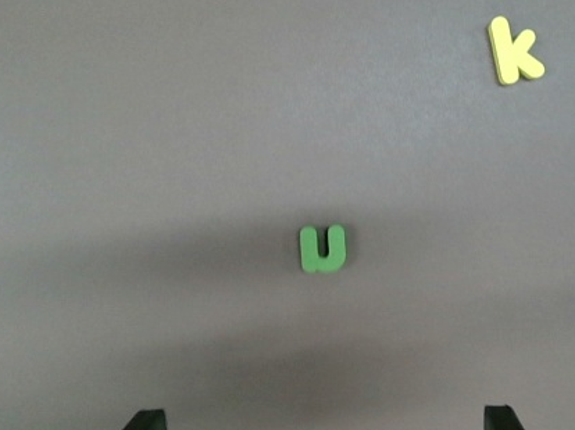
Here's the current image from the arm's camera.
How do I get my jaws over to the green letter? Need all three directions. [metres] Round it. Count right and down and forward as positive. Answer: (-0.01, -0.02, 0.12)
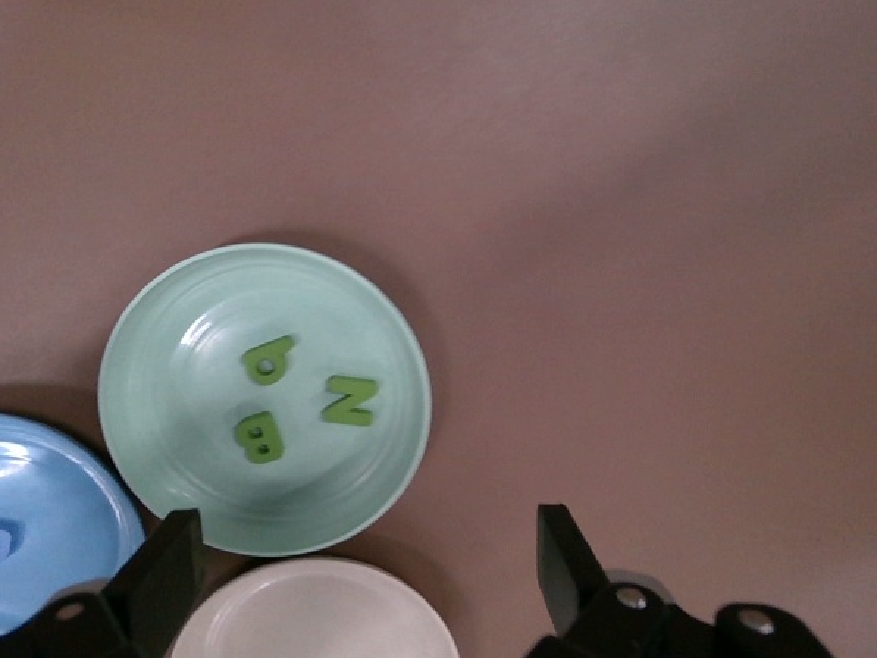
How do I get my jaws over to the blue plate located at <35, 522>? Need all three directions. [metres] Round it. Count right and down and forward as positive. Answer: (-0.23, 0.11, 0.20)
